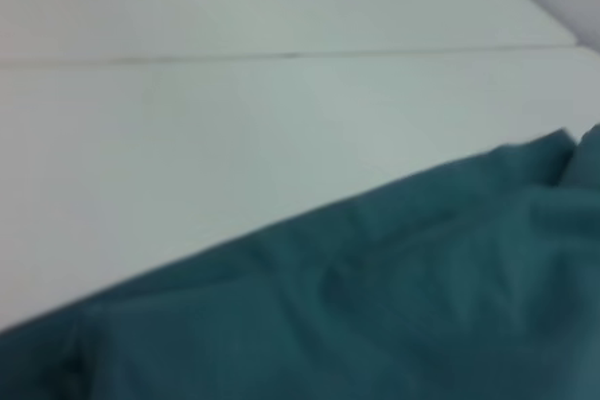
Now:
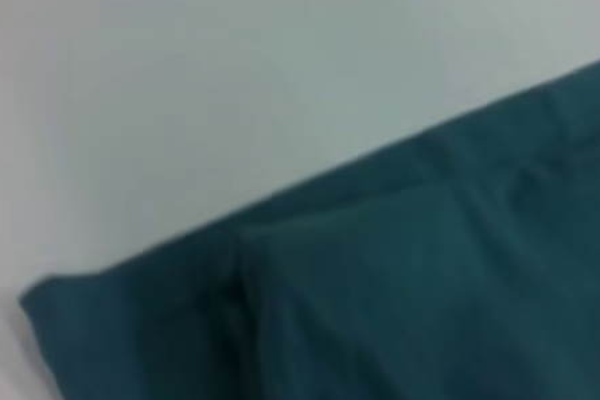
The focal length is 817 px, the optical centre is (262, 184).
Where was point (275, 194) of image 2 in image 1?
[116, 283]
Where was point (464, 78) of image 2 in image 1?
[285, 190]
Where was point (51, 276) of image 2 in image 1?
out of view
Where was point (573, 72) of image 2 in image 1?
[375, 187]
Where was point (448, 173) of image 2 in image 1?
[267, 267]
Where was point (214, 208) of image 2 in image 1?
[61, 295]
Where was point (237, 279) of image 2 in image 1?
[79, 355]
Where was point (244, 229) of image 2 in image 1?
[87, 313]
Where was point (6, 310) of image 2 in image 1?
out of view
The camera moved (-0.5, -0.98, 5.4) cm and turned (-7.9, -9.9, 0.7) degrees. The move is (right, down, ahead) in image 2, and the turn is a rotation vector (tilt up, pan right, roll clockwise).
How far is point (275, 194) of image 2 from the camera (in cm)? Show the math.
Match in image 1: (116, 283)
Lens distortion: small
With the camera's turn undone = (116, 283) rotated by (7.9, 9.9, -0.7) degrees = (260, 170)
Shift in y = 170 - 194 = -24 px
Pixels from centre = 170 - 184 = -14 px
Depth = (focal length * move down - pixels from centre * move ahead) / shift = (817 * (-0.98) - (-14) * 5.4) / (-24) = (-800.66 - (-75.6)) / (-24) = -725.06 / (-24) = 30.2 cm
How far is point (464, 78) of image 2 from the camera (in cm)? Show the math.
Match in image 1: (285, 190)
Lens distortion: small
With the camera's turn undone = (285, 190) rotated by (7.9, 9.9, -0.7) degrees = (429, 74)
Shift in x = 429 - 464 = -35 px
Pixels from centre = 429 - 262 = 167 px
Depth = (focal length * move right - pixels from centre * move ahead) / shift = (817 * (-0.5) - 167 * 5.4) / (-35) = (-408.5 - 901.8) / (-35) = -1310.3 / (-35) = 37.4 cm
